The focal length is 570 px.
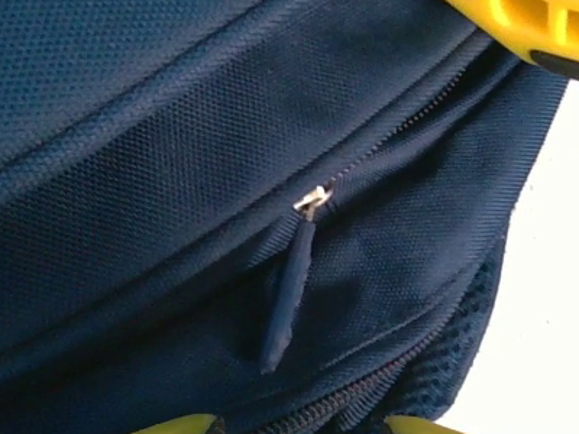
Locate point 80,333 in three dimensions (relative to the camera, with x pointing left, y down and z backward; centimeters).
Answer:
(3.6, 2.0, -9.6)

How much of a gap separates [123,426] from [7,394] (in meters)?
0.021

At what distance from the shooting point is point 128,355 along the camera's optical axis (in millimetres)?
106

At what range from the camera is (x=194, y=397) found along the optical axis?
0.109 meters

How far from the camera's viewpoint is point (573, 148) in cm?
24.7

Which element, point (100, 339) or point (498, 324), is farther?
point (498, 324)

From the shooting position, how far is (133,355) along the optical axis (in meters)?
0.106

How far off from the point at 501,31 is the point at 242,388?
8.6 cm

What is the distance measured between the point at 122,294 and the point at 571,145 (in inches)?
8.56

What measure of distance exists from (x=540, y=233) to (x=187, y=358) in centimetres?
17.7

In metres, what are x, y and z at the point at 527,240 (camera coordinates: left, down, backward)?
(-0.097, 0.010, -0.229)

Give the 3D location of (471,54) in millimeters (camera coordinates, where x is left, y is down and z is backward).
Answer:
(-39, -35, -121)

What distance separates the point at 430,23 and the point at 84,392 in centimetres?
9.7

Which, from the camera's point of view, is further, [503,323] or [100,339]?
[503,323]

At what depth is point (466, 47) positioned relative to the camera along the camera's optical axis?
4.71 inches

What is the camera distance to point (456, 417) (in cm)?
20.4

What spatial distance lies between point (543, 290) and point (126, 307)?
19.0 centimetres

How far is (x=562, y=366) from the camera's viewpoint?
23.5 cm

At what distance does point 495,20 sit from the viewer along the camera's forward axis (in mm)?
105

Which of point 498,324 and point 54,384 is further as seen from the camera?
point 498,324

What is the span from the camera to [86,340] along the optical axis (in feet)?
0.321
